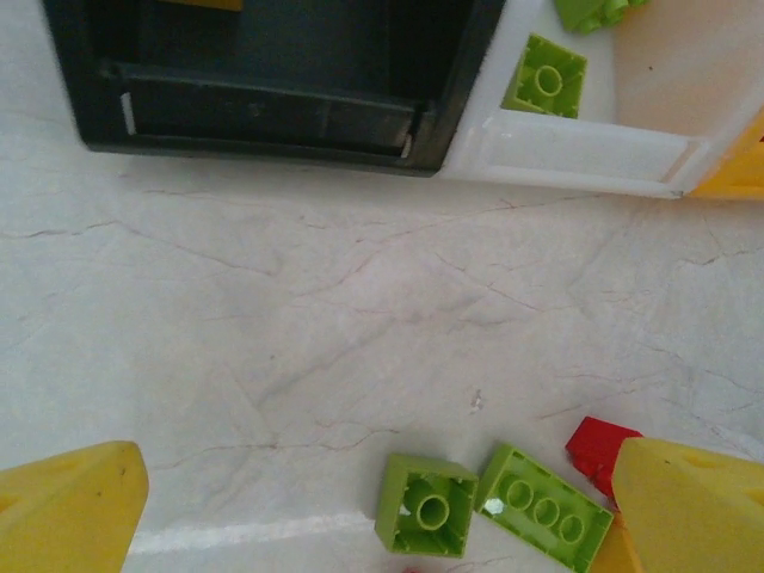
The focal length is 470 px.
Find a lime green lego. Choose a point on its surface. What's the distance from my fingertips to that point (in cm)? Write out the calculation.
Where the fingertips would meet: at (379, 465), depth ≈ 9.3 cm
Lime green lego: at (521, 496), depth ≈ 20.3 cm
Ahead = object depth − fingertip depth = 20.3 − 9.3 = 11.0 cm
Right of the fingertips ≈ 6.3 cm
Down from the fingertips ≈ 5.5 cm
Distance = √(ahead² + right² + down²) = √(11.0² + 6.3² + 5.5²) = 13.8 cm
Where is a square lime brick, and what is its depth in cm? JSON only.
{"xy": [547, 82], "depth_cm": 20.2}
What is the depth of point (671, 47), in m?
0.21
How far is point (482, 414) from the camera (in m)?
0.21
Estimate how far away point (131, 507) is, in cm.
8.8
